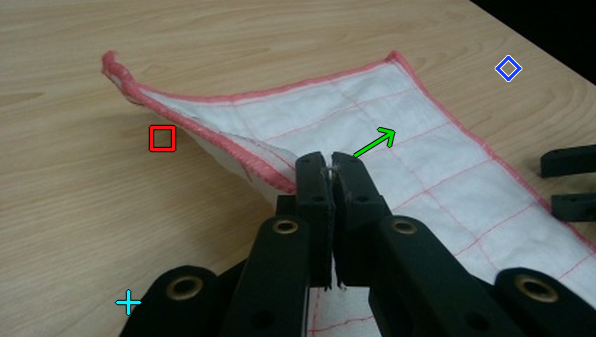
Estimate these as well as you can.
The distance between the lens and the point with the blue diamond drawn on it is 36.8 cm.
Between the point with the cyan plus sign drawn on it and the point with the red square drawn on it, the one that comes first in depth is the point with the cyan plus sign drawn on it.
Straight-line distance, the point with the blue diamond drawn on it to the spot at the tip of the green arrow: 23.4 cm.
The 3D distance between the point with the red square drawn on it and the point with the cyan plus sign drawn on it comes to 10.1 cm.
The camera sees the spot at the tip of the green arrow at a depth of 25.0 cm.
